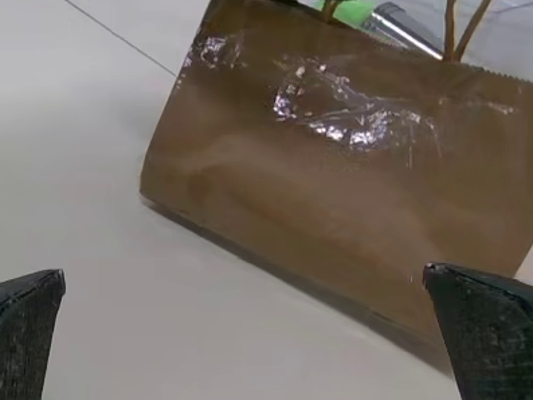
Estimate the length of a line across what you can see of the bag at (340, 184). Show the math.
Physical span ≈ 12.8 cm
Opposite edges: (294, 278), (408, 50)
Span in pixels = sqrt((408 - 294)^2 + (278 - 50)^2) = 255 px
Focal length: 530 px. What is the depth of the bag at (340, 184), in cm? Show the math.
Distance from the camera = focal length * physical span / span in pixels = 530 * 12.8 / 255 = 26.6 cm
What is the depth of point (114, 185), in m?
0.326
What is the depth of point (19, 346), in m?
0.080
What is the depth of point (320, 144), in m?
0.272
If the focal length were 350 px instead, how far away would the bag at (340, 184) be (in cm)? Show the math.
Distance from the camera = focal length * physical span / span in pixels = 350 * 12.8 / 255 = 17.6 cm
